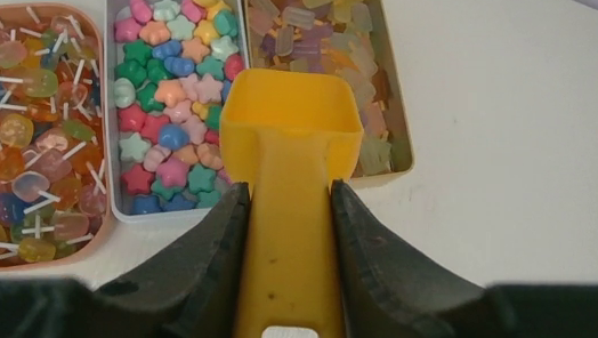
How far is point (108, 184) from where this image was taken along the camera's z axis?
0.315 meters

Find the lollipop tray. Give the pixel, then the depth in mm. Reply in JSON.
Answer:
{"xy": [21, 135], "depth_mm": 332}

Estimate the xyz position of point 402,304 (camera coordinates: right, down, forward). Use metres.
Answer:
(0.013, 0.016, 0.062)

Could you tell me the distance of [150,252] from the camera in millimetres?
367

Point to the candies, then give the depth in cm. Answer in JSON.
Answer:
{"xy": [169, 99], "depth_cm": 36.7}

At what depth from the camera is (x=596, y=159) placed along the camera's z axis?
1.491ft

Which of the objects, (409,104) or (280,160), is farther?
(409,104)

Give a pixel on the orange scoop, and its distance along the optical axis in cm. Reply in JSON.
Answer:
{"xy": [284, 199], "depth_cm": 12.7}

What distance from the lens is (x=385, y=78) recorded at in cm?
40.6

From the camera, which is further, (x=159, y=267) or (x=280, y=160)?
(x=280, y=160)

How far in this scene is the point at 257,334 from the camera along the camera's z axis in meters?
0.097

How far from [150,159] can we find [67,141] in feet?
0.187

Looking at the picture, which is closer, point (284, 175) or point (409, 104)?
point (284, 175)

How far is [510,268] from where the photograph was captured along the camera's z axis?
1.363ft

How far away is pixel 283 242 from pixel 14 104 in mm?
304

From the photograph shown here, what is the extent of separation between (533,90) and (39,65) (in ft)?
1.382

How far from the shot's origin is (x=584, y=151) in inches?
17.88

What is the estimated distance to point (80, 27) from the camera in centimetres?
35.2

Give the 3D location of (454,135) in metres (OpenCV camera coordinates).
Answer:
(0.137, -0.030, 0.434)

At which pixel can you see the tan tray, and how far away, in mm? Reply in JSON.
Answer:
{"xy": [395, 142], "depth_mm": 403}

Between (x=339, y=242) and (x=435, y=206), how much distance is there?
328 mm
